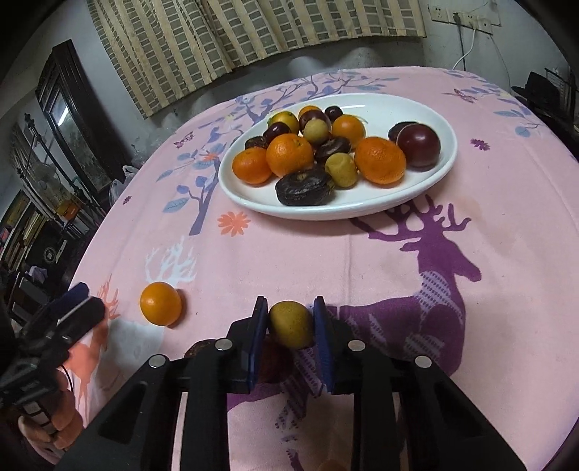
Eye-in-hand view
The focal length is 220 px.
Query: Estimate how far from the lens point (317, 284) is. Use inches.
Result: About 5.8 inches.
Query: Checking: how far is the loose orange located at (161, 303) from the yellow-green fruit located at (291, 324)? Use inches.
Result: Best guess: 4.3 inches.
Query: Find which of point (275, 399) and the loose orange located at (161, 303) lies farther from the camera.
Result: The loose orange located at (161, 303), I'd say.
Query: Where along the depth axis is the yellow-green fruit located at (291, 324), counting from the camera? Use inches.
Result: Somewhere near 4.3 inches.
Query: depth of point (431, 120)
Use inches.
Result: Approximately 7.1 inches.
